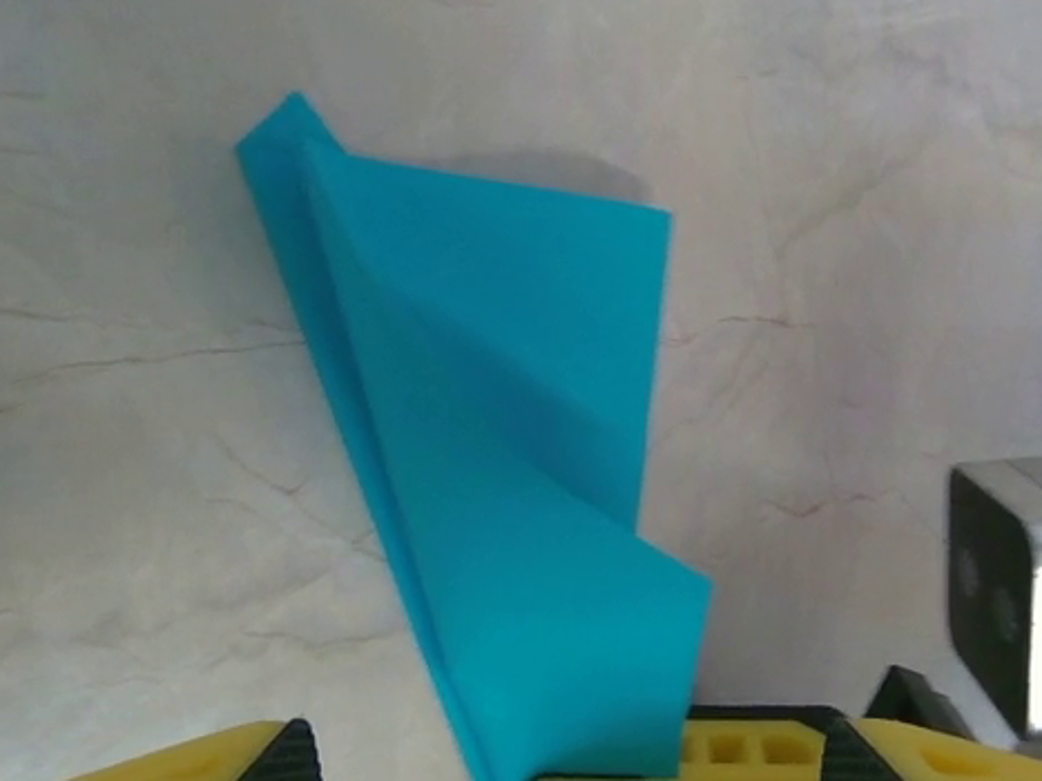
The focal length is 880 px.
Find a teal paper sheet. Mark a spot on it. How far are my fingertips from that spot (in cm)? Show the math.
Where the fingertips would meet: pixel (568, 767), depth ≈ 9.3 cm
Teal paper sheet: pixel (476, 315), depth ≈ 14.8 cm
Ahead = object depth - fingertip depth = 14.8 - 9.3 = 5.5 cm
Right of the fingertips ≈ -1.5 cm
Down from the fingertips ≈ -5.5 cm
Distance = √(ahead² + right² + down²) = √(5.5² + (-1.5)² + (-5.5)²) = 7.9 cm
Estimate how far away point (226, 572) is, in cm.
13.1
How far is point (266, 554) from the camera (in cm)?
13.4
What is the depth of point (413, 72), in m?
0.138
